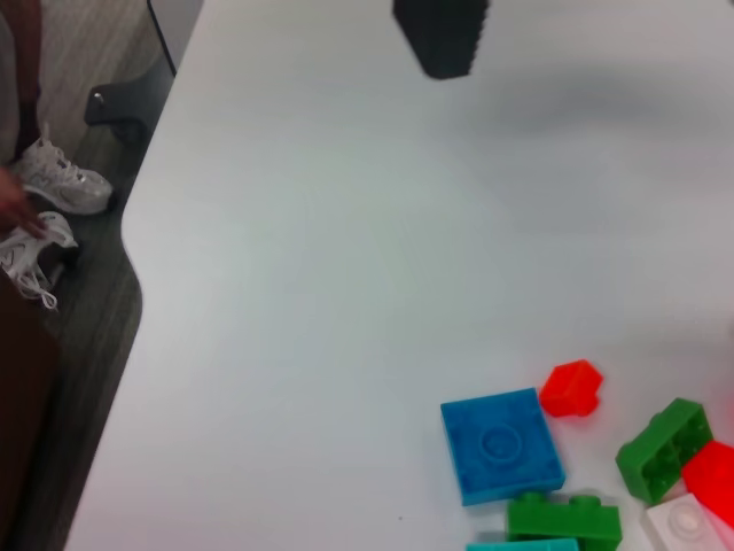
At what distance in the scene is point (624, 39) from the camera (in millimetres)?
359

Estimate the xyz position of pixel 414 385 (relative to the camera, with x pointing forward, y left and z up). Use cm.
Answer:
(24.7, -1.4, -3.8)

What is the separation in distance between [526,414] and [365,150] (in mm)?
155

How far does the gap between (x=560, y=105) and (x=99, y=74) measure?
158.8 centimetres

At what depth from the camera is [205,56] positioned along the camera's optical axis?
0.38 meters

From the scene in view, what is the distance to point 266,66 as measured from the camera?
0.37m

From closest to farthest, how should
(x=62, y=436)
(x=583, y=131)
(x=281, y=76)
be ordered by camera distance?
(x=583, y=131) → (x=281, y=76) → (x=62, y=436)

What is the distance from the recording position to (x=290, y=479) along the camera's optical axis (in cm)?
23.0

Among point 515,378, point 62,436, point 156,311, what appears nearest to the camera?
point 515,378

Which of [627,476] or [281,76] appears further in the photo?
[281,76]

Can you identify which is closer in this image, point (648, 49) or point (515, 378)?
point (515, 378)

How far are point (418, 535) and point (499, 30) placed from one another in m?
0.27

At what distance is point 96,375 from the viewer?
1171 millimetres

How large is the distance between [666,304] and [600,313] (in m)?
0.03

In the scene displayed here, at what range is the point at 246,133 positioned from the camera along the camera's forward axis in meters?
0.34

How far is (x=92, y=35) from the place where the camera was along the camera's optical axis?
1.79 m

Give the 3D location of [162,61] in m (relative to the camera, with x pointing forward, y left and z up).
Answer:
(1.557, 0.470, 0.483)

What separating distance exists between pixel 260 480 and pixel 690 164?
0.721ft

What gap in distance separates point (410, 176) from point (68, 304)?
1115 millimetres

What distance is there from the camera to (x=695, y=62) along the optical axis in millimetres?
342

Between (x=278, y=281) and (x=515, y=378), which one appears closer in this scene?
(x=515, y=378)

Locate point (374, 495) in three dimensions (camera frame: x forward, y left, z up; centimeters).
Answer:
(22.4, 0.0, -7.0)

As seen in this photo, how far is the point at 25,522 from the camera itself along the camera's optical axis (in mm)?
1025
